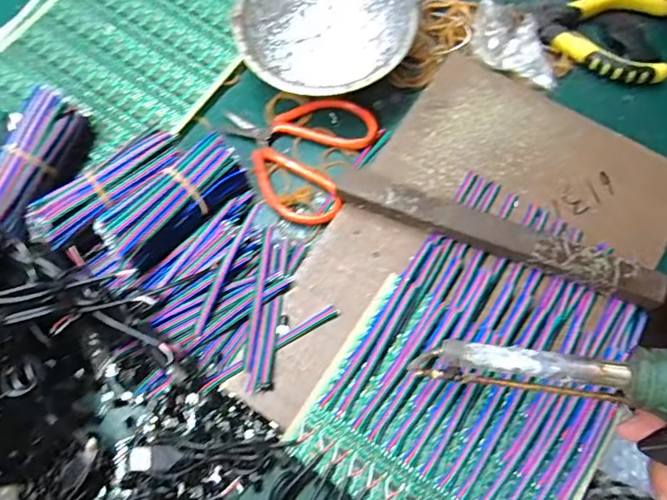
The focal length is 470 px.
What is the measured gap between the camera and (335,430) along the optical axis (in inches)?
11.00

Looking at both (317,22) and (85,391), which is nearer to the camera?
(85,391)

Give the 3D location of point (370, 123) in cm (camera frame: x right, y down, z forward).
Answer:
(2.8, -9.2, 35.9)

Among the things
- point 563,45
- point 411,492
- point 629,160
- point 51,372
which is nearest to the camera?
point 411,492

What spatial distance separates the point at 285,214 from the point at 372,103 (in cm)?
11.4

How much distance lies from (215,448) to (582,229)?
28.0 cm

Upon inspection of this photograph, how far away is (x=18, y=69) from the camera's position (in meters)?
0.386

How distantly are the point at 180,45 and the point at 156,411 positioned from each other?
276 millimetres

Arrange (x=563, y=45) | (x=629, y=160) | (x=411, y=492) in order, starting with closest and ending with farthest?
(x=411, y=492), (x=629, y=160), (x=563, y=45)

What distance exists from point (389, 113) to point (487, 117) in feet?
0.235

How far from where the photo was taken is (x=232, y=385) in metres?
0.295

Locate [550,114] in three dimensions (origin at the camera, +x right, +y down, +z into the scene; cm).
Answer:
(16.0, -9.8, 35.4)

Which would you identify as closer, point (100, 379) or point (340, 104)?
point (100, 379)

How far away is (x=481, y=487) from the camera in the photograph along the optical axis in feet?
0.871

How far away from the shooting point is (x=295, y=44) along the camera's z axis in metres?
0.387

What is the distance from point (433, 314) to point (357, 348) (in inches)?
2.10

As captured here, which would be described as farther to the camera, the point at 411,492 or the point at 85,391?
the point at 85,391

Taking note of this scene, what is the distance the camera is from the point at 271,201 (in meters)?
0.338

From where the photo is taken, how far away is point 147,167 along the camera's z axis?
32.1cm

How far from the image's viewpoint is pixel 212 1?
401 millimetres

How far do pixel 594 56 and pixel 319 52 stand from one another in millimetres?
209

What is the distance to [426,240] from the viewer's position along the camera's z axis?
12.64 inches

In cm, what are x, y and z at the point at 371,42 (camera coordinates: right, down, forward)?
(3.0, -15.9, 38.4)
